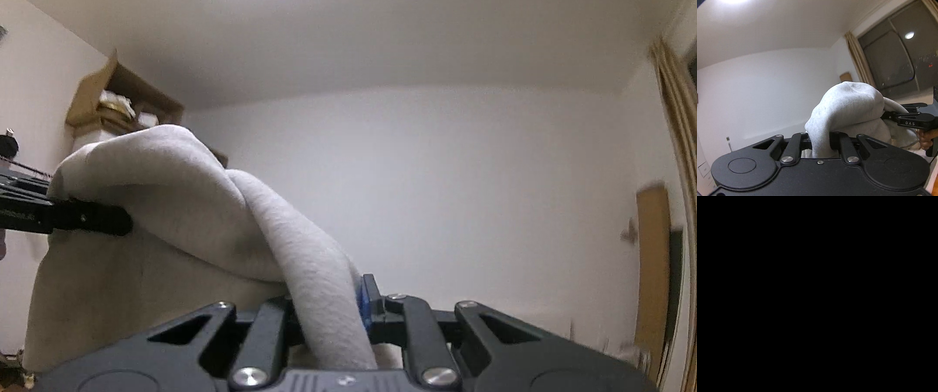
Need depth of the beige curtain at [855, 57] from the camera. (Unit: cm) Answer in a sentence. Answer: It's 189cm away.
Need depth of point [747, 137] from the camera. (Unit: cm) Answer in a sentence. Answer: It's 161cm away.
Need depth of point [820, 16] from the camera. (Unit: cm) Answer in a sentence. Answer: It's 147cm away.
Need depth of point [768, 77] from the camera. (Unit: cm) Answer in a sentence. Answer: It's 196cm away.
